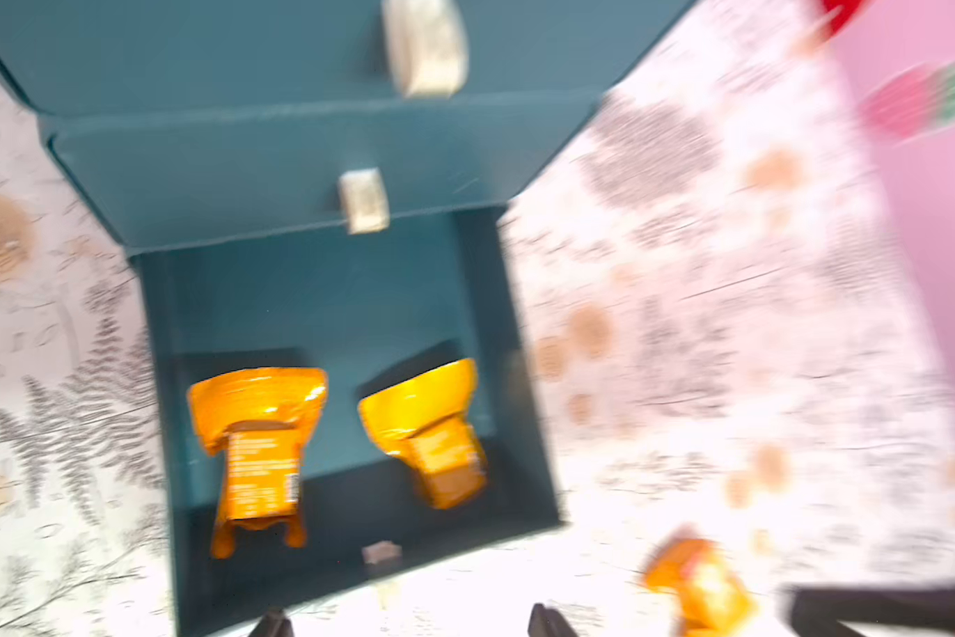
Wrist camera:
I need the distance between the fingertips and the bottom drawer at 372,307. Answer in a sentence.
=> The bottom drawer at 372,307 is 20.9 centimetres away.
